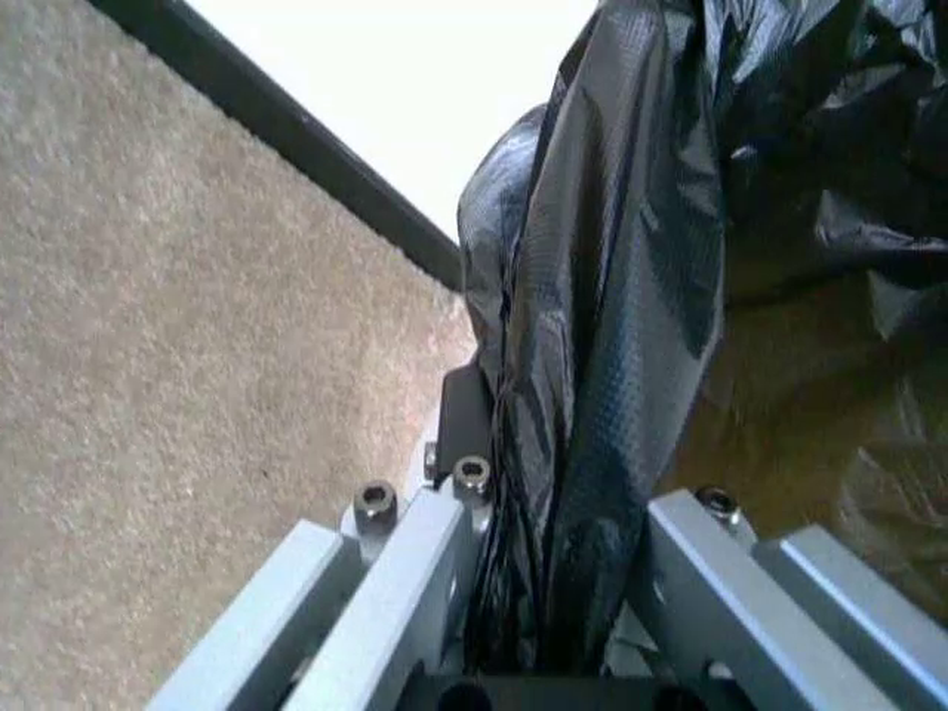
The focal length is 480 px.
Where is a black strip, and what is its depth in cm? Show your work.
Pixel: (320, 147)
Edge pixels: (273, 146), (303, 109)
Size in pixels = √((303 - 273)² + (146 - 109)²) = 48 px
Physical size ≈ 4.3 cm
Depth = focal length · physical size / size in pixels = 480 · 4.3 / 48 = 43.0 cm
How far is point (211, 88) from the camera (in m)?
0.380
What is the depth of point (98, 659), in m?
0.292
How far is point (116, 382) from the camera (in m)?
0.319
